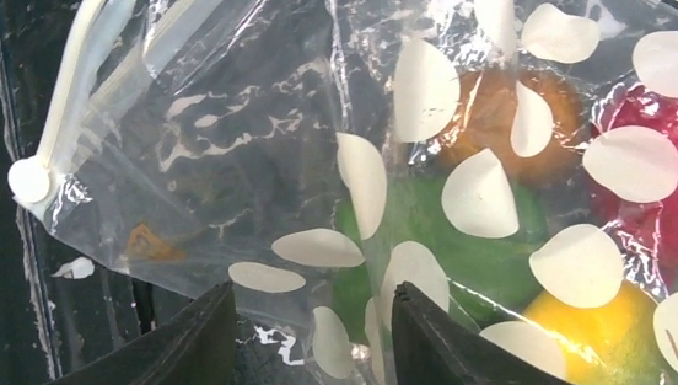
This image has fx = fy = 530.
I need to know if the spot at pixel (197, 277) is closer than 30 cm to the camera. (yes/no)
Yes.
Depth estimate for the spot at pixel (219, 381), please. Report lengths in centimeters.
12.5 cm.
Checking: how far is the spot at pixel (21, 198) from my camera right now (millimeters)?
188 mm.
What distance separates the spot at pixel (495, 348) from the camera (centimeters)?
9.6 cm.
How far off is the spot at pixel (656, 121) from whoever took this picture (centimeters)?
17.4 cm.
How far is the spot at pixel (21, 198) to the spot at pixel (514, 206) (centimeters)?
17.2 cm.
